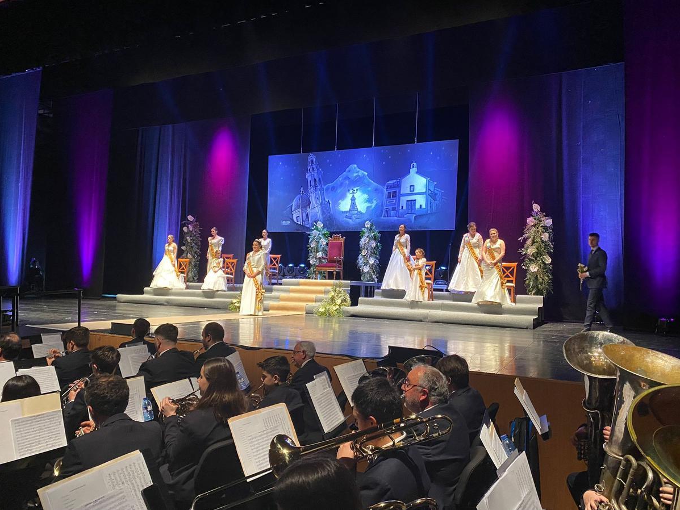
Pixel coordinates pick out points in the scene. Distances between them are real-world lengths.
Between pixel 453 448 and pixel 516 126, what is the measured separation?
9.68 meters

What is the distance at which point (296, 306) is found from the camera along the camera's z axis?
10.9 metres

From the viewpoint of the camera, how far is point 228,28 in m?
7.46

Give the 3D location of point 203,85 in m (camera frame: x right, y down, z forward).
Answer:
(-3.20, -3.96, 12.15)

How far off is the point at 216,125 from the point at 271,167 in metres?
1.95

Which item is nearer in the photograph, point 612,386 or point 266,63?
point 612,386

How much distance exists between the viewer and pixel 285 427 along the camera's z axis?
2023 millimetres

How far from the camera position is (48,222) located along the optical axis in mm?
14441

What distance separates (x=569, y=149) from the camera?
10065 millimetres

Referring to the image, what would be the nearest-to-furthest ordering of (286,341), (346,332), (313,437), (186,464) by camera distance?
(186,464) < (313,437) < (286,341) < (346,332)

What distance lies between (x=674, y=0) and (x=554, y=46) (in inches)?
69.6

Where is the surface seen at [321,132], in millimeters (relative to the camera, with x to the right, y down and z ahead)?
(-504, -3412, 14437)

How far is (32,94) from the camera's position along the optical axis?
11161 mm

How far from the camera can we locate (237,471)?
2049 millimetres

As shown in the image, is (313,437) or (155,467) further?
(313,437)

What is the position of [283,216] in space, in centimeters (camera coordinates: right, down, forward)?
(-157, -108, 1439)

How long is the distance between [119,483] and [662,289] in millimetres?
8308

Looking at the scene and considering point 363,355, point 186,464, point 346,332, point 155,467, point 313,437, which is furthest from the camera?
point 346,332

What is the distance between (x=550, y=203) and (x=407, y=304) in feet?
11.2

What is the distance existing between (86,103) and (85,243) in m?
3.67

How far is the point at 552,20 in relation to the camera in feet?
27.8

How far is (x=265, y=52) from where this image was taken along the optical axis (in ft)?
24.6
